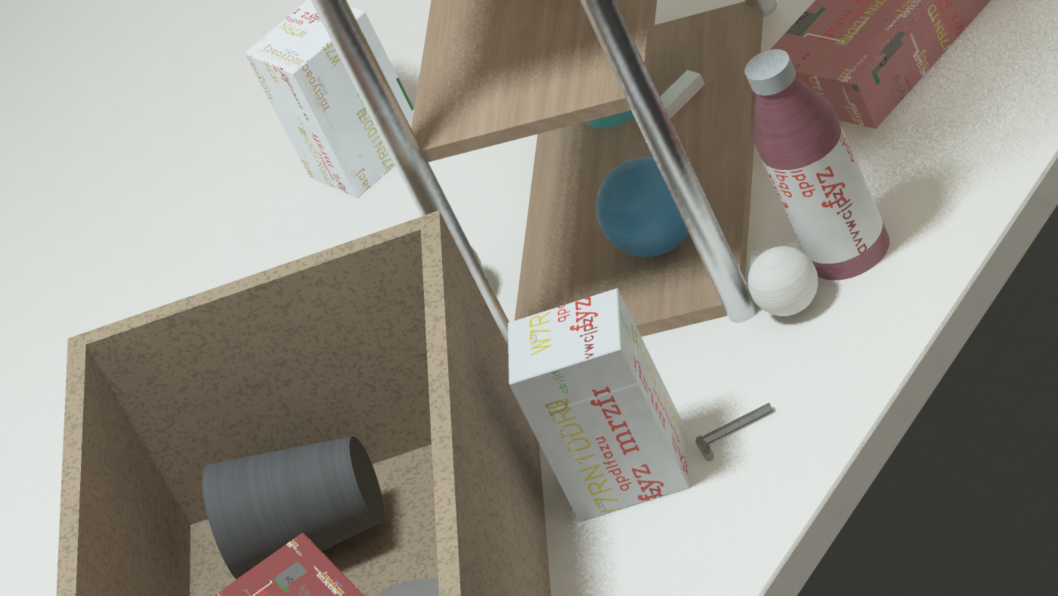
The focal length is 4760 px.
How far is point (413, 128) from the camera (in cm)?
307.7
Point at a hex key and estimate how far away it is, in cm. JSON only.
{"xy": [729, 429], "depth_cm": 303.2}
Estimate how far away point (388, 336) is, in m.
3.080
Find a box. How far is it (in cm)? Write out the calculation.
Location: (325, 100)
Edges: (277, 26), (363, 192)
Size in pixels = sqrt((363 - 277)^2 + (192 - 26)^2) = 187 px
Real size ≈ 13.3 cm
Depth = focal length * real size / size in pixels = 4760 * 13.3 / 187 = 338.5 cm
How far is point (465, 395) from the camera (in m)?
2.931
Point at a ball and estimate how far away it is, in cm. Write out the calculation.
Location: (639, 209)
Edges: (615, 167), (656, 255)
Size in pixels = sqrt((656 - 615)^2 + (255 - 167)^2) = 97 px
Real size ≈ 6.4 cm
Depth = focal length * real size / size in pixels = 4760 * 6.4 / 97 = 314.1 cm
